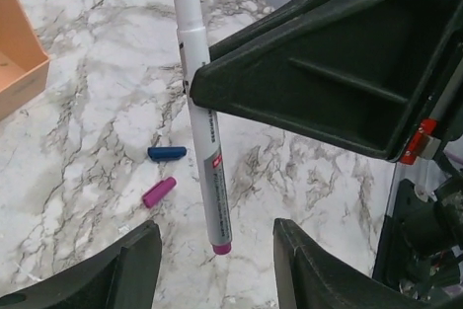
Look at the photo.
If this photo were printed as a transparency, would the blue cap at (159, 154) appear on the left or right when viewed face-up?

left

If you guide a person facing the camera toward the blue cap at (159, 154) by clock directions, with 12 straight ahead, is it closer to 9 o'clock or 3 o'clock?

3 o'clock

